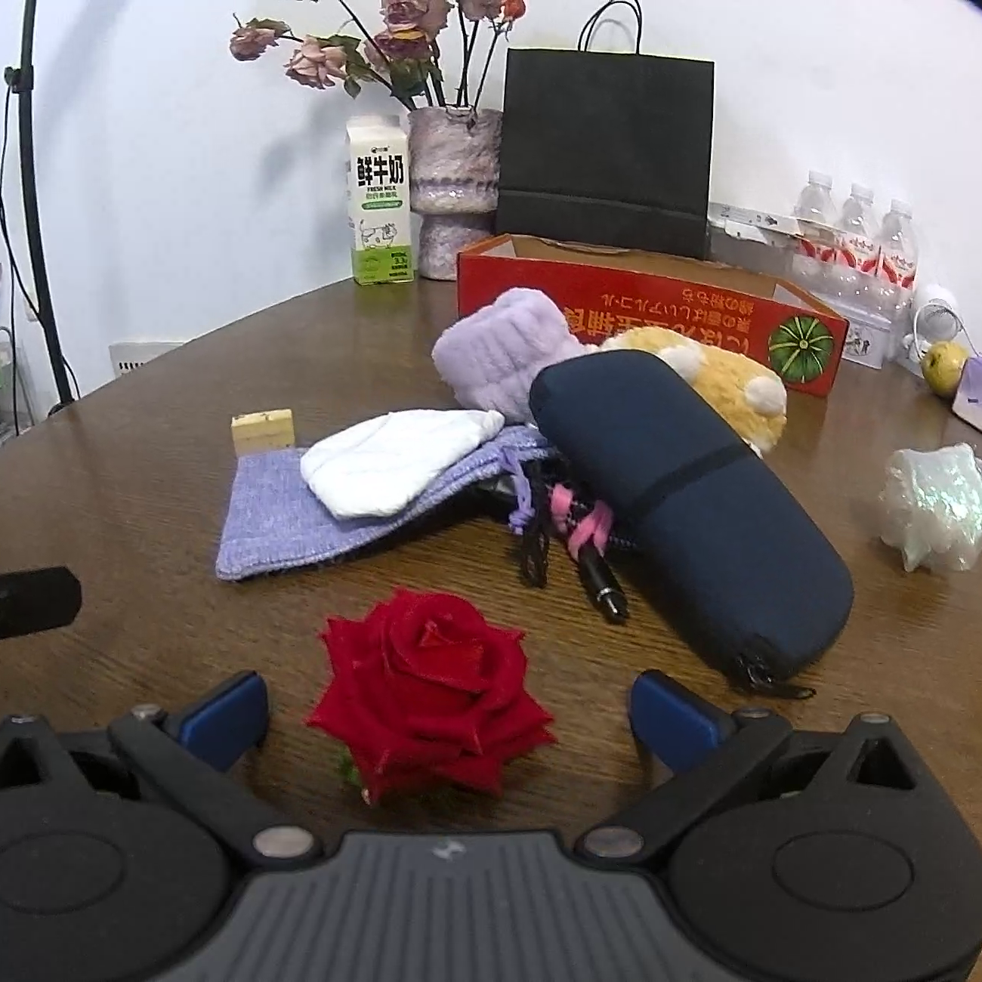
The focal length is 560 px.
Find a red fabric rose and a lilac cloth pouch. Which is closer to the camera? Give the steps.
Red fabric rose: at (433, 688), depth ≈ 12.5 cm
Lilac cloth pouch: at (291, 514), depth ≈ 23.0 cm
Depths: 12.5 < 23.0
Closer to the camera: red fabric rose
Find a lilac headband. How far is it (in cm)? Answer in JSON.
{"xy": [499, 356], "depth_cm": 25.1}
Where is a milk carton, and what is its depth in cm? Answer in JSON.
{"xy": [380, 212], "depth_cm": 61.6}
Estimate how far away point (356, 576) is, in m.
0.20
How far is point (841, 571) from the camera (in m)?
0.16
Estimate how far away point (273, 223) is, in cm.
83.1
